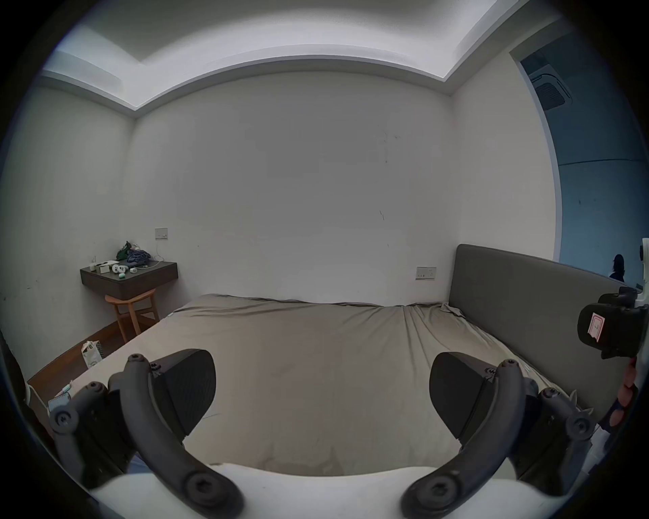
How far away from the viewer does the point at (347, 179) sit? A rough figure will do.
Answer:
1217 mm
Distance from the point at (358, 346) to the point at (370, 126)? A rough figure will do.
Answer:
1420 mm
Please report the distance between the lens and the point at (266, 138). A rough figure will do.
Answer:
1159 mm
nearer the camera? the point at (352, 221) or the point at (358, 346)
Answer:
The point at (358, 346)
